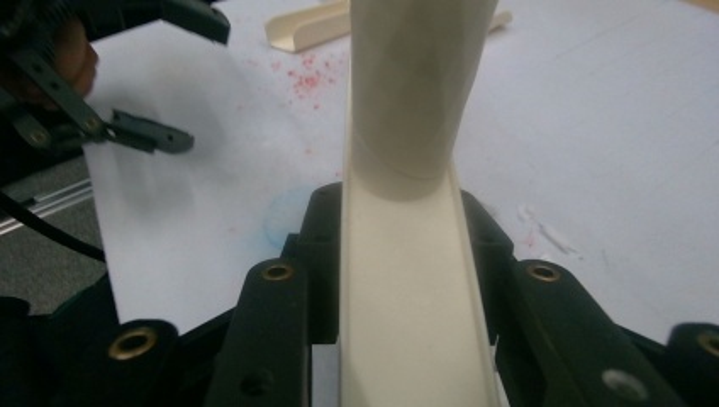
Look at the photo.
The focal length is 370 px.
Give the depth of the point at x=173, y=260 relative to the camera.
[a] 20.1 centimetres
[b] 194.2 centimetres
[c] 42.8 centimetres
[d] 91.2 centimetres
a
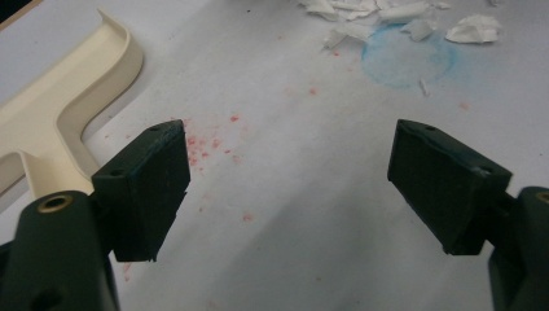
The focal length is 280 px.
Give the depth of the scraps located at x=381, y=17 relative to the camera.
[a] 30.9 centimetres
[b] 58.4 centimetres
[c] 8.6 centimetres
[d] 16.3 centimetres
d
